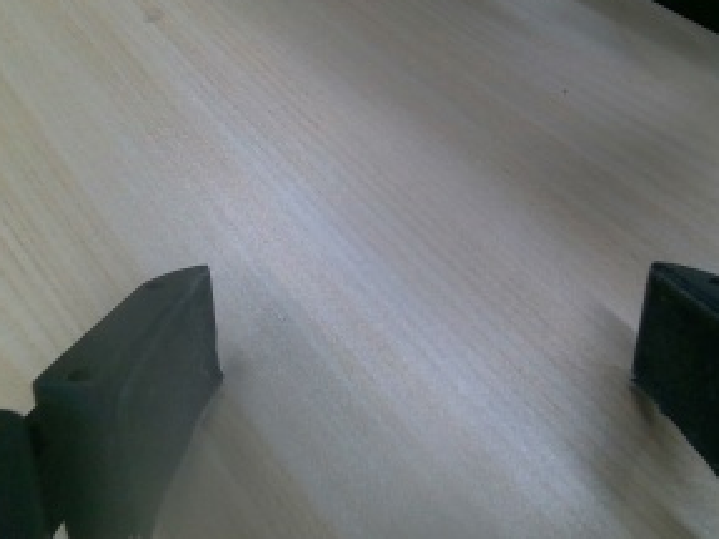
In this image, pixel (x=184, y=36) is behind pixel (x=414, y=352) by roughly 4.7 centimeters.
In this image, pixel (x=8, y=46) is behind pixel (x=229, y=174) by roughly 2.5 centimeters.
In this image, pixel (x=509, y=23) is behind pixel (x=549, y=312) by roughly 4.1 centimeters.
